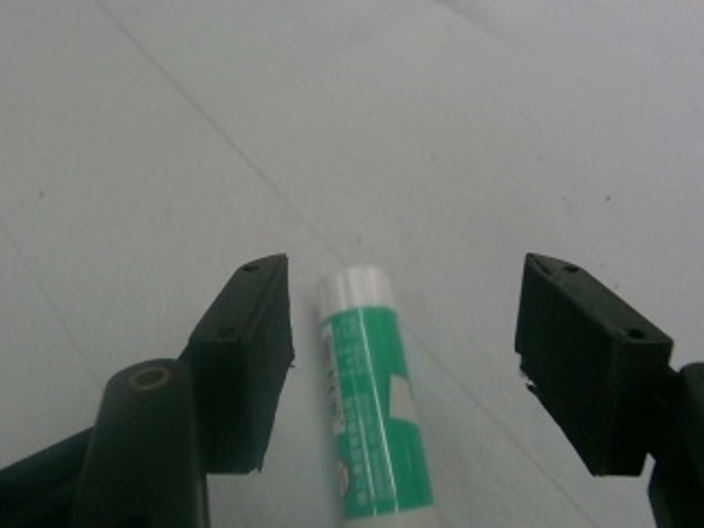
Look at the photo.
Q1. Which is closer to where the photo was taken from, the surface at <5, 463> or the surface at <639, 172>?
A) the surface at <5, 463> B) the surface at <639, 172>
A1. A

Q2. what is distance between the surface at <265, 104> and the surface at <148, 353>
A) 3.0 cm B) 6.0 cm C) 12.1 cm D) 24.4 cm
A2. C

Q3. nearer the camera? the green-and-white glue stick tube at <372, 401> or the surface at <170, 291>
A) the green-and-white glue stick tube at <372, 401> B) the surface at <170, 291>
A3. A

